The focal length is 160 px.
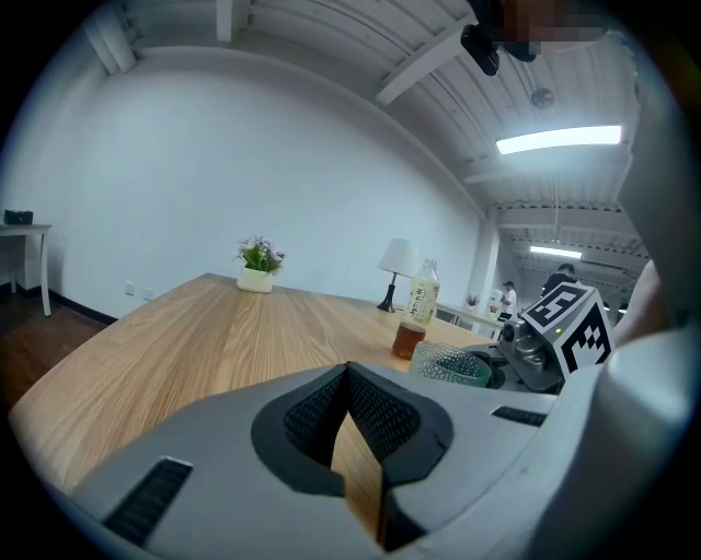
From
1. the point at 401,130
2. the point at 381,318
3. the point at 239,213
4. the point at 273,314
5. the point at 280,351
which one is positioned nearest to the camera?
the point at 280,351

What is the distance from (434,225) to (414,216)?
0.318 meters

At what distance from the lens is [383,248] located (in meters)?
1.372

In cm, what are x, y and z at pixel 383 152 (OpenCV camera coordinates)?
(29.7, -106.3, 120.7)

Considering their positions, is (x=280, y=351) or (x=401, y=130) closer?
(x=280, y=351)

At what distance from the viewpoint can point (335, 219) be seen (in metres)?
1.155

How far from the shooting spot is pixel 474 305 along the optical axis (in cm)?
178.3

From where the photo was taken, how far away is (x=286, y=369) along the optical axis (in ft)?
0.581

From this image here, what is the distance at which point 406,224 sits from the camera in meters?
1.437

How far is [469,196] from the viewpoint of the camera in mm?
1756

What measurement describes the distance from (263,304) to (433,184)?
1.905 meters

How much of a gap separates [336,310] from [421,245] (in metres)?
1.369

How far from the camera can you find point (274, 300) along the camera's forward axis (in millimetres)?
414

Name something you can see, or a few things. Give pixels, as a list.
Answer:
- green cup (448,364)

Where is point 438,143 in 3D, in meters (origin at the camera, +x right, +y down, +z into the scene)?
(0.948, -1.408, 1.344)

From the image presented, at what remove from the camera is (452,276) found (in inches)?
75.55

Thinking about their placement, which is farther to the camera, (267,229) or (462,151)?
(462,151)

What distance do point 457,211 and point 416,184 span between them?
78.1cm
